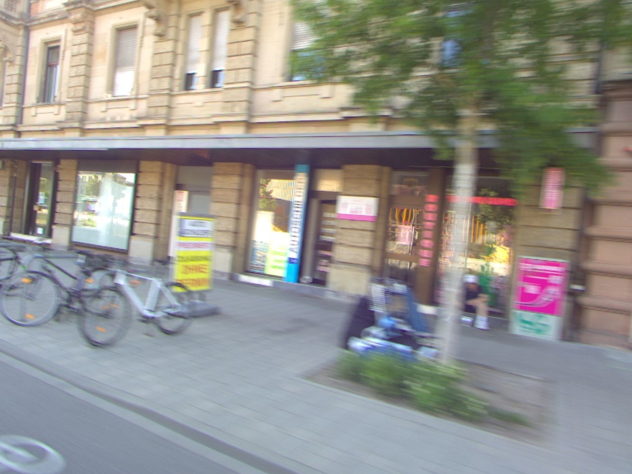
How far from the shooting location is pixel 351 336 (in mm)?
6149

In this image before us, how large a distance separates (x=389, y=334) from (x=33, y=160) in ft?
55.3

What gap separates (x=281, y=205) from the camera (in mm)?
14512

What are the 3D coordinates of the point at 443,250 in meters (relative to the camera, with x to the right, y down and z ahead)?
(2.84, 0.29, 10.37)

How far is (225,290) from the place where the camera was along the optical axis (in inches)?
406

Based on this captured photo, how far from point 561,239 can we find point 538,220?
1.73 ft

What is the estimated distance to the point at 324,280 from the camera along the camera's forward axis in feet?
38.7

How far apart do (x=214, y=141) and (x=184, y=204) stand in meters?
3.93

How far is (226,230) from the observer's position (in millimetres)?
12517

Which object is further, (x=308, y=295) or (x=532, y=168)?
(x=308, y=295)

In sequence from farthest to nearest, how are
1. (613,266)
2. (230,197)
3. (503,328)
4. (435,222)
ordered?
(230,197), (435,222), (503,328), (613,266)

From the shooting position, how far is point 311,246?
12.3 metres

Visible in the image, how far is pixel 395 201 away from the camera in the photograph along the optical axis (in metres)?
10.9

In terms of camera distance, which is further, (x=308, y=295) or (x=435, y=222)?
(x=308, y=295)

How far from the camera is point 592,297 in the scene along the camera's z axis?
850 centimetres

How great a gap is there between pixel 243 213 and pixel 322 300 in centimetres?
366

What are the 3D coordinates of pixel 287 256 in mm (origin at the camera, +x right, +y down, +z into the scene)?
(-743, 481, 11791)

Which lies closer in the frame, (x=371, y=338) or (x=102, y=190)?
(x=371, y=338)

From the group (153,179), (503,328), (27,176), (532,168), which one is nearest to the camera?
(532,168)

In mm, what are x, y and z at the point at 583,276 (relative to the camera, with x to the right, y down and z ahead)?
(4885, 695, 8621)

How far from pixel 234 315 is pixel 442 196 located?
203 inches

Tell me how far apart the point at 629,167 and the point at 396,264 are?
5.32 metres

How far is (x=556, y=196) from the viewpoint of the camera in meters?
8.28
